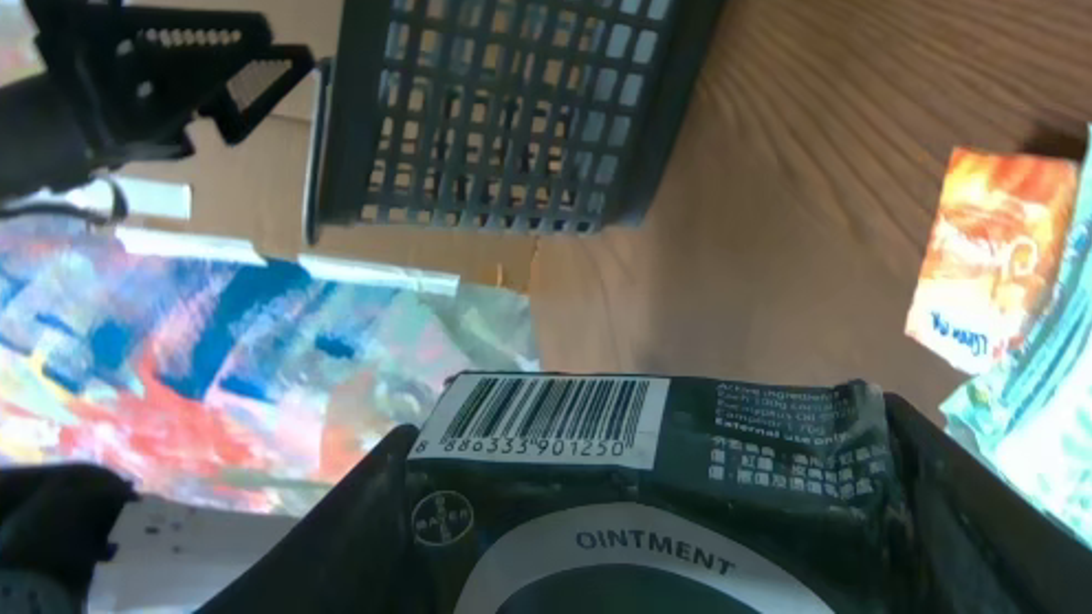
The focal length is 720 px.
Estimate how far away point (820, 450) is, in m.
0.081
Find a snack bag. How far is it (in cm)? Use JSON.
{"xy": [1011, 192], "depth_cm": 23.0}
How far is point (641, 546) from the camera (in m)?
0.076
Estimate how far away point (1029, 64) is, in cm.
26.8
